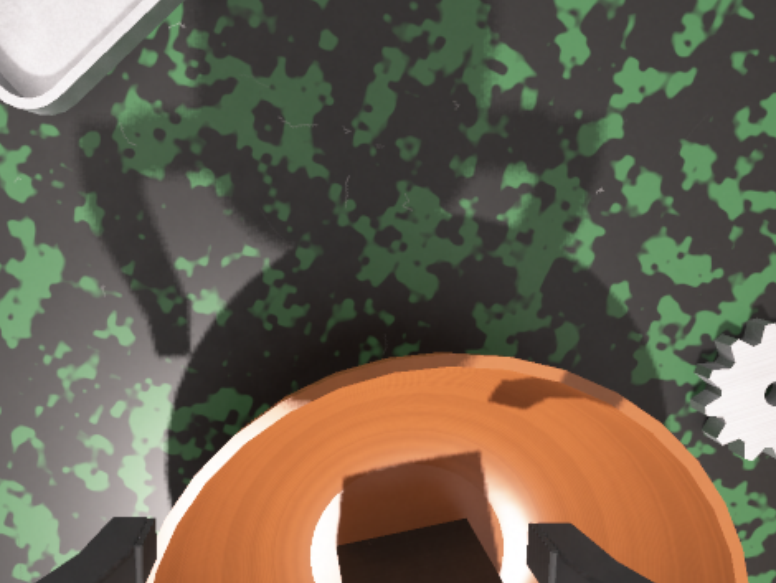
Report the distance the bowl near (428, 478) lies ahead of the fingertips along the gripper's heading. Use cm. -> 5.7 centimetres ahead.
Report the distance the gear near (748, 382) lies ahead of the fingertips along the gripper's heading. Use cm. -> 5.5 centimetres ahead.
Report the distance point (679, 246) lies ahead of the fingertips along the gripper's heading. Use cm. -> 5.9 centimetres ahead.
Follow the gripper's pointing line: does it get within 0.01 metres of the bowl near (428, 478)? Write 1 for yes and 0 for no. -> 0
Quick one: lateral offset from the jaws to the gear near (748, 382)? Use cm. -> My estimate is 12.4 centimetres to the right.
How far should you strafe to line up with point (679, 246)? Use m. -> Around 0.103 metres to the right.
